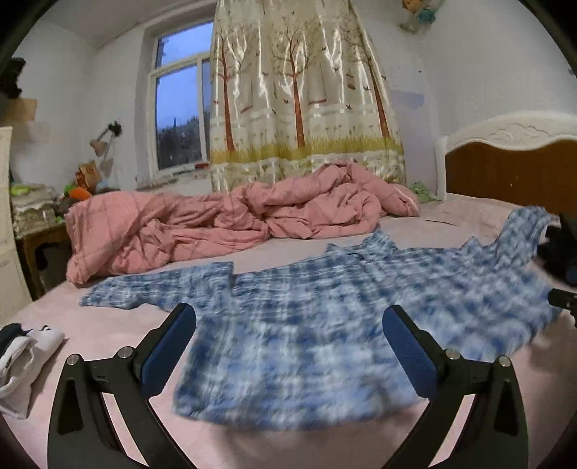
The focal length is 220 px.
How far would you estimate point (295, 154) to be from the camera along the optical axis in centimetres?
128.5

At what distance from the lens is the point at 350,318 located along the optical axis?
0.31m

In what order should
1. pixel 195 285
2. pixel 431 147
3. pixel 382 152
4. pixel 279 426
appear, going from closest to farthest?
pixel 279 426 → pixel 195 285 → pixel 382 152 → pixel 431 147

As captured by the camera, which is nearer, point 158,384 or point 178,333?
point 158,384

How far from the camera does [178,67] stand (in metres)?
1.23

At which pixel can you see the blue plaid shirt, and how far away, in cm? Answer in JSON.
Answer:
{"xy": [325, 325], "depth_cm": 30.5}

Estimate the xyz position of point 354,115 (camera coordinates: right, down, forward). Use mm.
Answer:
(386, -710, 1079)

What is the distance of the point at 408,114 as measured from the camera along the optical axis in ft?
3.90

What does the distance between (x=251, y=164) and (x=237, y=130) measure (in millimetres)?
242

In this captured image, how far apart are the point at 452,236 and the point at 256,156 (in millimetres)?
1063

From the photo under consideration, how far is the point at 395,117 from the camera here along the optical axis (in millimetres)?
1117

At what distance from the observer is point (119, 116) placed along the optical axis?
116.6 cm

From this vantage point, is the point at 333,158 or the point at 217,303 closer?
the point at 217,303

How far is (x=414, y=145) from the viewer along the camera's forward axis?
1243 millimetres

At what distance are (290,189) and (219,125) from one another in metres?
0.73

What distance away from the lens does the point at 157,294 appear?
387 millimetres

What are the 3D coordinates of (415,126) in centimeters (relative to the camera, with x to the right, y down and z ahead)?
(89.6, -79.1, 120.9)

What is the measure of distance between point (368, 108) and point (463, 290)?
3.763 ft
